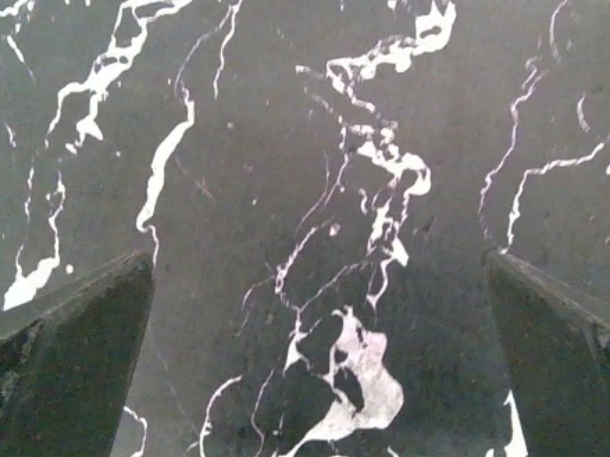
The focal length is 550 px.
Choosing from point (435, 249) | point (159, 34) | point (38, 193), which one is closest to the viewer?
point (435, 249)

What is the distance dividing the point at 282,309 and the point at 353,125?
3.07 inches

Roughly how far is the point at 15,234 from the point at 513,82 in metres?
0.21

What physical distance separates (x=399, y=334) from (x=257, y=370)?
49 mm

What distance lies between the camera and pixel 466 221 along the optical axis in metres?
0.20

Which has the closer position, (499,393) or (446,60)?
(499,393)

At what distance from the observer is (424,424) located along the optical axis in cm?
17.3

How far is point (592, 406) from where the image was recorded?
0.302ft

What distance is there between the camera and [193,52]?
238 millimetres

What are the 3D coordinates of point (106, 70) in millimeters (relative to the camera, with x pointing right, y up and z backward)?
(-88, 70, -239)

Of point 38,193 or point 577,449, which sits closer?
point 577,449

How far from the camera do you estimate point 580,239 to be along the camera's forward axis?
19.0 cm

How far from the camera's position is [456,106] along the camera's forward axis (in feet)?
0.70

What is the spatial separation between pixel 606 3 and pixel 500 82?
2.57 inches

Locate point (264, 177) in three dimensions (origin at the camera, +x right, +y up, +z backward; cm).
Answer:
(-1.5, 2.0, -21.1)

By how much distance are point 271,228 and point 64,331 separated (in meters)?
0.11

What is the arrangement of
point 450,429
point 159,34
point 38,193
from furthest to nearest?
point 159,34
point 38,193
point 450,429

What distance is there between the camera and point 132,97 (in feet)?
0.76

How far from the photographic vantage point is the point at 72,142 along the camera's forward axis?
0.23 meters

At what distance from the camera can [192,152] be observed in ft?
0.72

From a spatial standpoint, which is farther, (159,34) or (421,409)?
(159,34)

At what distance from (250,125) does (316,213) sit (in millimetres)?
48

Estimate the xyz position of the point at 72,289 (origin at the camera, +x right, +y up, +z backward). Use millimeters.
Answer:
(-49, -13, -116)
